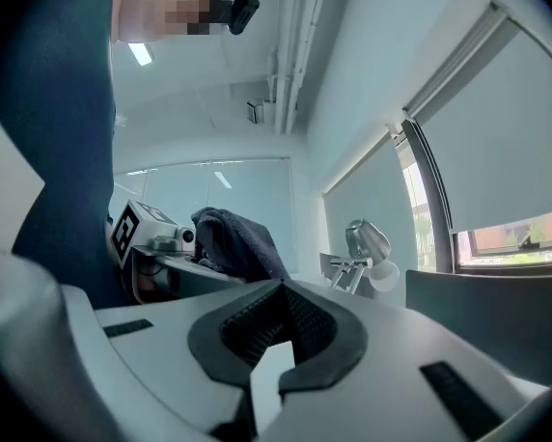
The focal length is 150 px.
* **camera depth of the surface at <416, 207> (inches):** 22.3
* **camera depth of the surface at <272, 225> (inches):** 80.0
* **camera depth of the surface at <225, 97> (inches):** 84.7
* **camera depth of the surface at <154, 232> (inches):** 5.6
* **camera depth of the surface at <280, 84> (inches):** 50.2
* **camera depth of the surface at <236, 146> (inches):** 85.8
